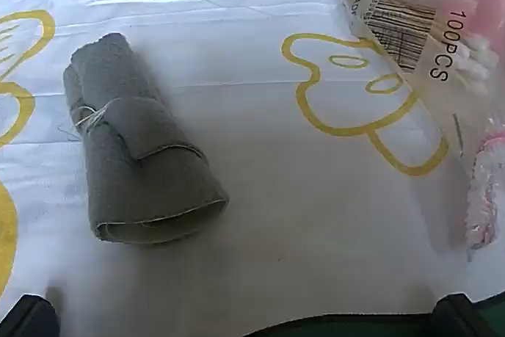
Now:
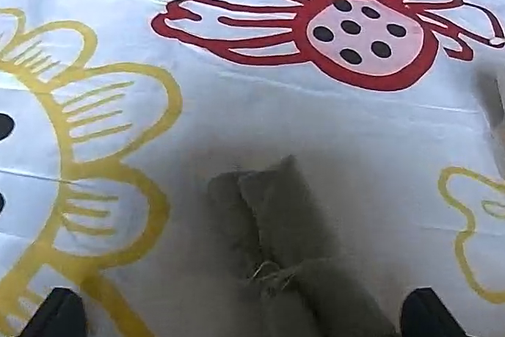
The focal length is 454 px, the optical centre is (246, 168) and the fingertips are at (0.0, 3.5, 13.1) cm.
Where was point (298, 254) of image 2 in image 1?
[110, 96]
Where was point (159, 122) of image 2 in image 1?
[34, 47]
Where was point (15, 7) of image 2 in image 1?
out of view
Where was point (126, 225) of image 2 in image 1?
[1, 122]
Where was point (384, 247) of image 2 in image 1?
[220, 102]
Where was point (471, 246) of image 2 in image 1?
[315, 92]
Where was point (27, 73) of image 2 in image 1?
out of view
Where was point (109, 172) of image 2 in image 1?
out of view
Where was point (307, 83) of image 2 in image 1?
out of view
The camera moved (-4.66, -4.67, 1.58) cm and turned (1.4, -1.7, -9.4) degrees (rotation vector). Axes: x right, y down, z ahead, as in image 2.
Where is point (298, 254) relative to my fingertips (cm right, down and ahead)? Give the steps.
Match in image 1: (110, 96)
Lens distortion: small
With the camera's turn undone = (110, 96) rotated by (-1.4, 1.7, 9.4) degrees = (137, 88)
Parallax in y = 88 - 254 = -166 px
Pixels from centre = 88 - 168 = -80 px
Depth = (focal length × move down - pixels from centre × move ahead) / parallax = (454 × (-4.67) - (-80) × 1.58) / (-166) = (-2120.18 - (-126.4)) / (-166) = -1993.78 / (-166) = 12.0 cm
Right of the camera = (x - centre x) × depth / focal length = (298 - 246) × 12.0 / 454 = 1.4 cm
Down from the camera = (y - centre y) × depth / focal length = (254 - 168) × 12.0 / 454 = 2.3 cm
From the fingertips = (right, down, depth) - fingertips = (1.4, 2.3, 12.0) - (0.0, 3.5, 13.1) = (1.4, -1.2, -1.1) cm
Between the fingers? maybe
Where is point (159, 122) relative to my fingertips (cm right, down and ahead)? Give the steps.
Match in image 1: (34, 47)
Lens distortion: too large to triangulate
Depth by eye ≈ 17.2 cm
Right of the camera = (x - centre x) × depth / focal length = (159 - 246) × 17.2 / 454 = -3.3 cm
Down from the camera = (y - centre y) × depth / focal length = (122 - 168) × 17.2 / 454 = -1.7 cm
From the fingertips = (right, down, depth) - fingertips = (-3.3, -1.7, 17.2) - (0.0, 3.5, 13.1) = (-3.3, -5.2, 4.1) cm
Between the fingers? no
